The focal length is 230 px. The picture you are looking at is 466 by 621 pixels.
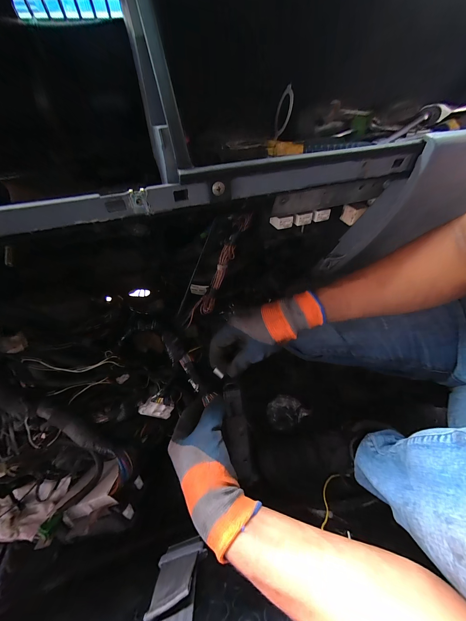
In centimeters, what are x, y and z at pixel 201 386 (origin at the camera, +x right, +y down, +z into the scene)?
(-4.9, 11.9, 36.4)

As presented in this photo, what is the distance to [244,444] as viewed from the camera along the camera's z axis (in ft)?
1.031

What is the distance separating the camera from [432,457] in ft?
0.672

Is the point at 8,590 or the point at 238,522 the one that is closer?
the point at 238,522

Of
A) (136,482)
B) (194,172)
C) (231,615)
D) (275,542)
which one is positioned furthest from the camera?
(136,482)

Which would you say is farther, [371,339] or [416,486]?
[371,339]

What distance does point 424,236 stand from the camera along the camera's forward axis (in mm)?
287

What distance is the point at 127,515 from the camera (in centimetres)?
31.6

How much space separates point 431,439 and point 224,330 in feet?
0.827

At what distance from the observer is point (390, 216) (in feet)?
0.954

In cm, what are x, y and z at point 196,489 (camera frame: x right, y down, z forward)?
(-3.8, 18.5, 23.8)

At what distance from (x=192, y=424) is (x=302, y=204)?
318mm

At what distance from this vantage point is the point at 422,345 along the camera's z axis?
36.3 centimetres

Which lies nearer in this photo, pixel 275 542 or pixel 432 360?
pixel 275 542

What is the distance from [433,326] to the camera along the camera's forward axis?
352mm

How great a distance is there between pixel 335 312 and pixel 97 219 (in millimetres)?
288

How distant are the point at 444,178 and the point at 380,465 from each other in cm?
36.6

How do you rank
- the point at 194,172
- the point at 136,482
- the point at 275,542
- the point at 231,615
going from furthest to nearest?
the point at 136,482
the point at 231,615
the point at 275,542
the point at 194,172

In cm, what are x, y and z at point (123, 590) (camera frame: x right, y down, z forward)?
(-14.8, 37.6, 30.9)

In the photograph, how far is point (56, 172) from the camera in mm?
324

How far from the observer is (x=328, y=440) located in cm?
44.4

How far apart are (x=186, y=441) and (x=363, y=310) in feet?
0.929

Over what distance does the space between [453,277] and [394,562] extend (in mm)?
294
